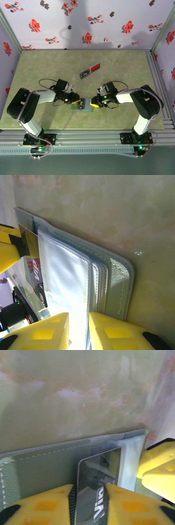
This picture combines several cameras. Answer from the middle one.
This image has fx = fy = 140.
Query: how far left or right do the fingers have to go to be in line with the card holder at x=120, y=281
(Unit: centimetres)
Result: right 1.9 centimetres
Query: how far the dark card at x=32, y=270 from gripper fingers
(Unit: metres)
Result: 0.088 metres
